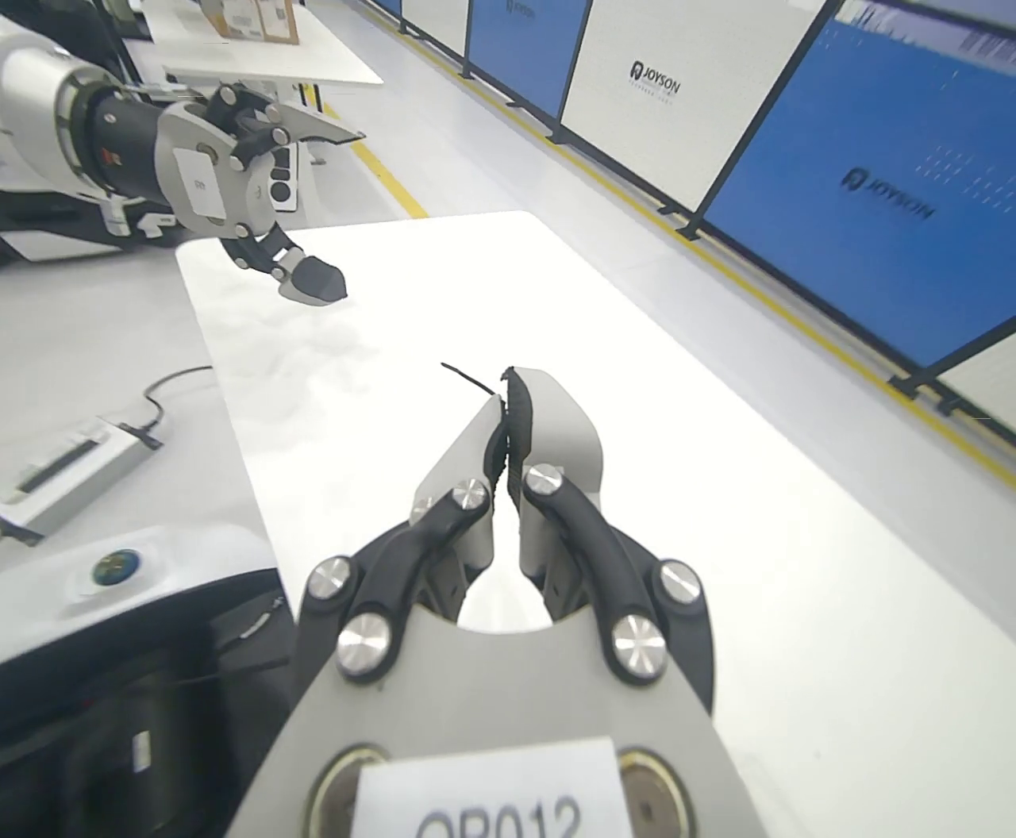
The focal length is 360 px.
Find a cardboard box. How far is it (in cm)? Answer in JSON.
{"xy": [234, 18], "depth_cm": 105.8}
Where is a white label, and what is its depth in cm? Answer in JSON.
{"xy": [195, 167], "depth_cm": 22.3}
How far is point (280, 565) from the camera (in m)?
0.27
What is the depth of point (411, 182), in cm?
198.3
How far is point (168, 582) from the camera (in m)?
0.49
